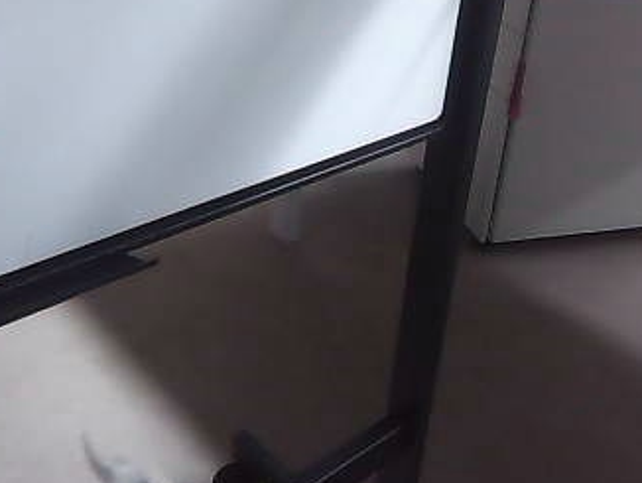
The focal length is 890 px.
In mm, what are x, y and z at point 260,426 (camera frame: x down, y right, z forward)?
(279, -92, 1380)

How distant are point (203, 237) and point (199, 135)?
1249 mm

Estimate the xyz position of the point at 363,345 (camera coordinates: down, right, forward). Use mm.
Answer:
(177, 71, 1562)

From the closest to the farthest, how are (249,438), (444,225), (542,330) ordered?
(444,225) → (249,438) → (542,330)

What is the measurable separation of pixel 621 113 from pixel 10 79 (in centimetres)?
145.4

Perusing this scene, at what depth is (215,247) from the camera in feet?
5.822

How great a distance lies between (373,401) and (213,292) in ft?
1.234

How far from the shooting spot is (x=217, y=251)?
1.762 m

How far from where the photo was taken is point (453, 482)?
1326 millimetres

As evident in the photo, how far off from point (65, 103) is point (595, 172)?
145.9 cm

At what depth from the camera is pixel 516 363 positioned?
155.4 cm

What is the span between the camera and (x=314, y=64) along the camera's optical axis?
60.4cm

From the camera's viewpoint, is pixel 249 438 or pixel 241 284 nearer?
pixel 249 438

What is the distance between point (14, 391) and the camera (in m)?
1.395

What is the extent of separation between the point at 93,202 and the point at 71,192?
17 millimetres

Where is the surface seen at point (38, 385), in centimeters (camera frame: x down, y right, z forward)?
(22.8, -44.7, 140.8)

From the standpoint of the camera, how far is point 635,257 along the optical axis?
1.861m

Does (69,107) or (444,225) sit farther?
(444,225)

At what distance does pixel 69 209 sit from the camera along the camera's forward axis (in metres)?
0.513

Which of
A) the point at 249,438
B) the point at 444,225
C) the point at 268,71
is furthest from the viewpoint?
the point at 249,438

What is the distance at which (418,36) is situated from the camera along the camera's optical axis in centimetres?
67.2

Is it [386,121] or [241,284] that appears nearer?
[386,121]

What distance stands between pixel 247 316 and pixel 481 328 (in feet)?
1.357
